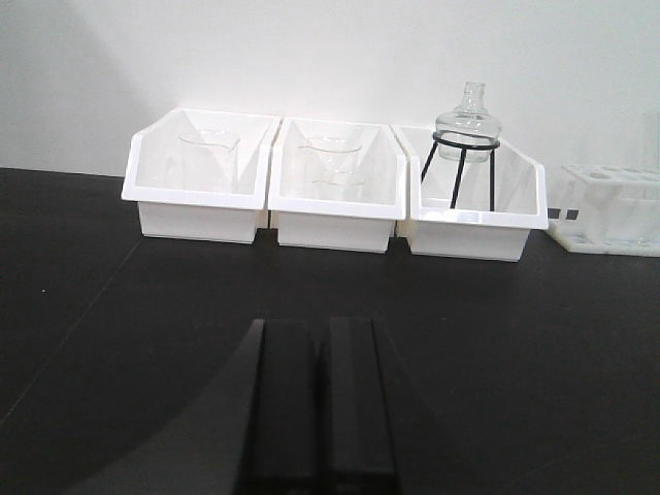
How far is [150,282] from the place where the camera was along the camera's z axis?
0.495m

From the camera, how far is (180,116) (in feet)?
2.338

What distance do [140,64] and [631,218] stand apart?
0.685 m

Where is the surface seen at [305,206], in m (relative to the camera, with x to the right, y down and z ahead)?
(-0.014, -0.020, 0.555)

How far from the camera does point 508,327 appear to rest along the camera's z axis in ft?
1.549

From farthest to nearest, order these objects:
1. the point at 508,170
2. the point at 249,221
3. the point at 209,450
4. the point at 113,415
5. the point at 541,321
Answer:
the point at 508,170 → the point at 249,221 → the point at 541,321 → the point at 113,415 → the point at 209,450

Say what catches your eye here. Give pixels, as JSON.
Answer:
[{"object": "glass dish", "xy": [466, 130]}]

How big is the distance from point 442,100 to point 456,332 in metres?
0.398

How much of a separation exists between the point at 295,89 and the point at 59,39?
12.91 inches

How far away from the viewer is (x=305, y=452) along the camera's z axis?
0.244 feet

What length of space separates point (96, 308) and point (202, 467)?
1.391 ft

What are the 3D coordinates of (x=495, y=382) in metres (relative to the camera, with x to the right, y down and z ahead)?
(0.137, 0.121, 0.399)

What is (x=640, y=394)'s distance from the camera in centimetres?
39.9

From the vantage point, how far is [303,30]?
0.698 meters

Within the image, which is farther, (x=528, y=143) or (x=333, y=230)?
(x=528, y=143)

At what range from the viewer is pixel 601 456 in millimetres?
338

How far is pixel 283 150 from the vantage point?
0.585 metres

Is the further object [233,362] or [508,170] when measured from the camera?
[508,170]
